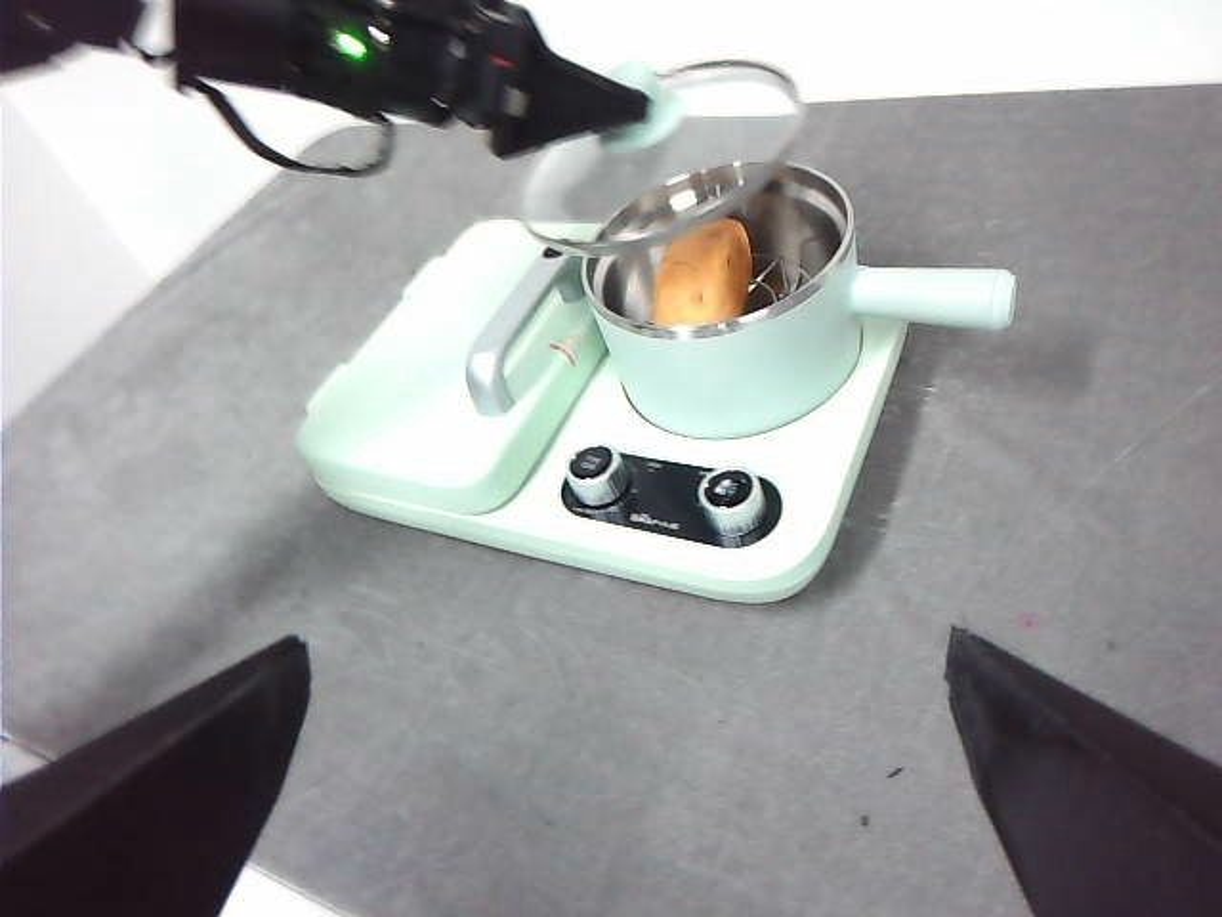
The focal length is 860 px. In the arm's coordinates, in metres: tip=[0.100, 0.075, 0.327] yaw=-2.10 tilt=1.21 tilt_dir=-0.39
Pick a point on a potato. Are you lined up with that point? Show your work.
Potato: pixel (703, 270)
Where the gripper would land, going straight down: below the picture
Offset right in the picture ≈ -0.011 m
Offset up in the picture ≈ 0.359 m
Picture right, in the arm's axes = (cos(yaw), sin(yaw)) = (cos(-2.10), sin(-2.10)) = (-0.505, -0.863)
Picture up, in the arm's axes = (-sin(yaw), cos(yaw)) = (0.863, -0.505)
Move = offset right × picture right + offset up × picture up = -0.011 × (-0.505, -0.863) + 0.359 × (0.863, -0.505) = (0.315, -0.172) m
Target = tip + move = (0.100, 0.075) + (0.315, -0.172) = (0.415, -0.097) m
Distance to move = √(0.315² + (-0.172)²) = 0.359 m
Lined up (within 0.02 m)? 0.359 ≥ 0.02, so no
